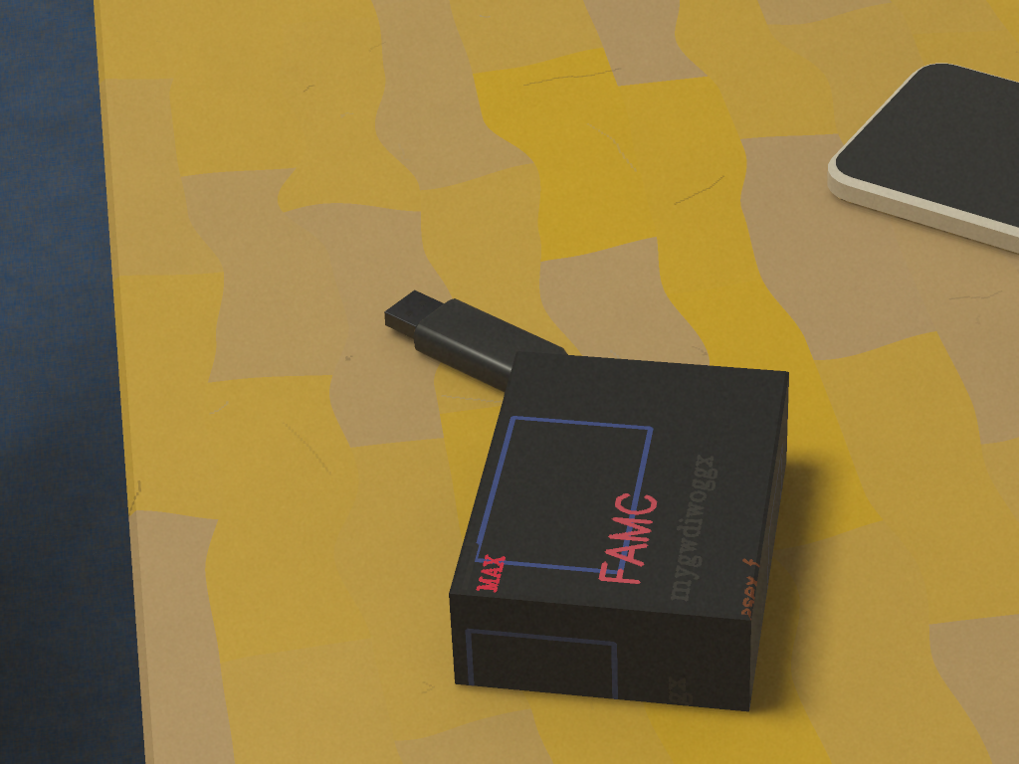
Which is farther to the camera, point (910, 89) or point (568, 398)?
point (910, 89)

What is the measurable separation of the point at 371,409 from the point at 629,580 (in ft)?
0.387

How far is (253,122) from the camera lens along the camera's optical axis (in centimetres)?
79.9

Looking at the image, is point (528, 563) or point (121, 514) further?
point (121, 514)

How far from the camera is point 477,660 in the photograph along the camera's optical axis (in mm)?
608

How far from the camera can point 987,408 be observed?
2.244 feet

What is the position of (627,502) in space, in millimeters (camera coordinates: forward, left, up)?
(617, -26, -27)

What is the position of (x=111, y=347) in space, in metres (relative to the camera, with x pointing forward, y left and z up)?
(2.047, 0.290, 0.025)

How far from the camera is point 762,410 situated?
0.641 meters

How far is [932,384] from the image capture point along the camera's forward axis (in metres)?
0.692

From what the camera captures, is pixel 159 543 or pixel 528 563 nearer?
pixel 528 563

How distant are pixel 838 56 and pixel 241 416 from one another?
22.8cm

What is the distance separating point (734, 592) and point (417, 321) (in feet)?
0.488

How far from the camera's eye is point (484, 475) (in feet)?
2.056

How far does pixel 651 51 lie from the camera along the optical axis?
32.34 inches

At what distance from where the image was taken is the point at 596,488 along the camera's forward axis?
62.1 centimetres
